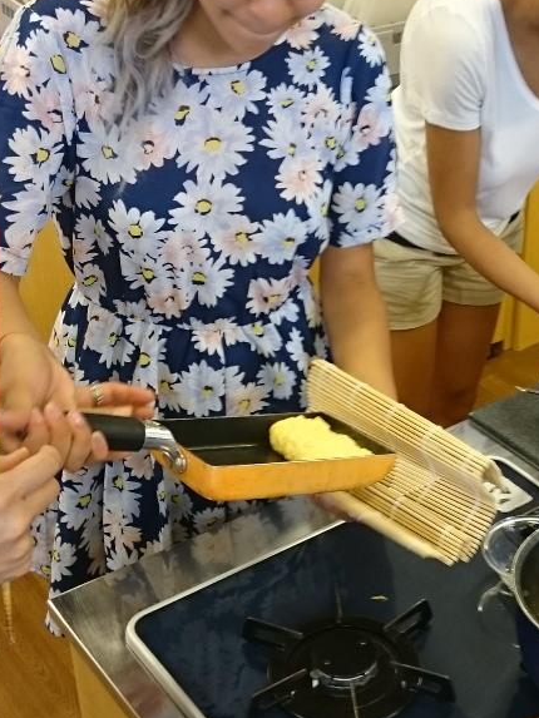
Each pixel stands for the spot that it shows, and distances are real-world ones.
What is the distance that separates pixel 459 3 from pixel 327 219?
0.58 meters

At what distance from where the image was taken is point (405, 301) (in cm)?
218

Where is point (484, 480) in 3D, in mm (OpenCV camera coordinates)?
(218, 123, 1120)

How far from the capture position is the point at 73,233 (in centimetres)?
138

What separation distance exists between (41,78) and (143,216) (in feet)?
0.59

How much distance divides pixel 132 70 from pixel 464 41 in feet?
2.26

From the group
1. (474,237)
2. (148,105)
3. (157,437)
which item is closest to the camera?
(157,437)

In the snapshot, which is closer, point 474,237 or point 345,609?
point 345,609

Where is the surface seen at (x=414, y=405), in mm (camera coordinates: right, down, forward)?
(315, 101, 2418)

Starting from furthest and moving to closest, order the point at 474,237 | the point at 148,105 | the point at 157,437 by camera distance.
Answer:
the point at 474,237, the point at 148,105, the point at 157,437

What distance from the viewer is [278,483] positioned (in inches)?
42.9

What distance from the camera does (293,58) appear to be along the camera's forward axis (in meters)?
1.31

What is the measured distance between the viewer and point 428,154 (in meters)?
1.86

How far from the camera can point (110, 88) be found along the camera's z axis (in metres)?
1.26

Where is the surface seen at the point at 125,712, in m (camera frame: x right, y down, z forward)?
(-0.13, 0.34, 1.08)

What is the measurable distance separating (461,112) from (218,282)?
24.7 inches

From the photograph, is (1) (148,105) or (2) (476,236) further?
(2) (476,236)

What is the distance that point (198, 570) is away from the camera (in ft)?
3.96

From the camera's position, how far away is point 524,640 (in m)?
0.96

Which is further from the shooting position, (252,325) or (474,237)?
(474,237)

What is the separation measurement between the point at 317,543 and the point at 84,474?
40 cm

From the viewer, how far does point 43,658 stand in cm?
240

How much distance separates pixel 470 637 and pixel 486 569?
0.11m
